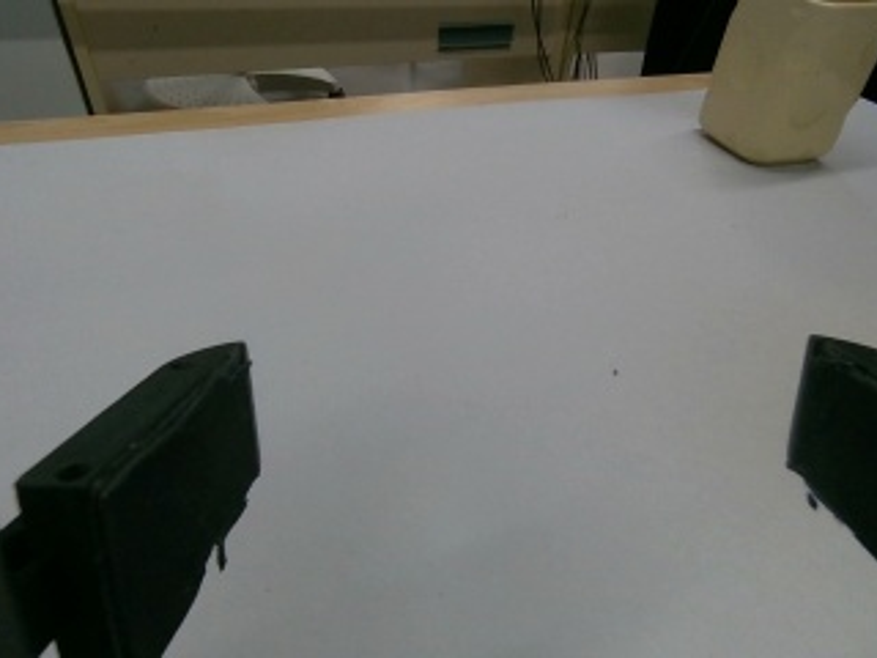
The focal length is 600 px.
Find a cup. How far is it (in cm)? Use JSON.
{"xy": [796, 78], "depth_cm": 38.9}
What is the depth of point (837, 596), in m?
0.184
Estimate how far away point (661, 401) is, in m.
0.244
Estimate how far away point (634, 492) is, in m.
0.208
